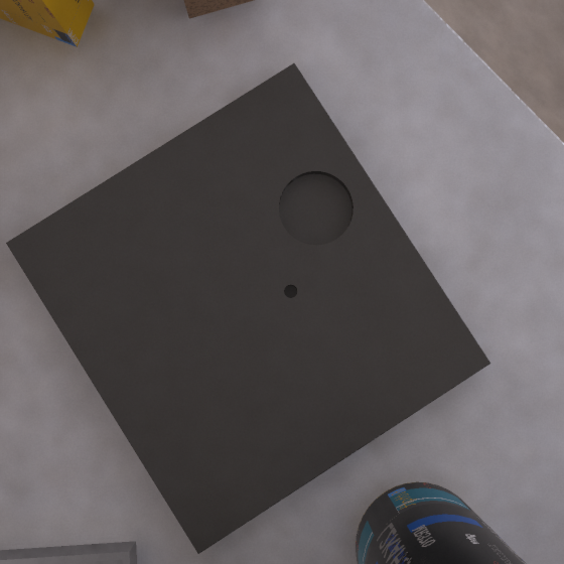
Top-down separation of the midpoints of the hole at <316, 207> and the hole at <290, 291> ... 4.5 centimetres
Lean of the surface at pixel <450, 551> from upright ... 0 deg
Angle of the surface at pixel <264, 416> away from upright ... 90 deg
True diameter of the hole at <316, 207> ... 3.9 centimetres
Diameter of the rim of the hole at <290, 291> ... 0.7 centimetres
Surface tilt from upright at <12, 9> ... 0 deg
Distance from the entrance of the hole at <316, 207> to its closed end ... 0.6 centimetres
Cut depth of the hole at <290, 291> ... 0.7 centimetres
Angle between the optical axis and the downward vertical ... 3 deg
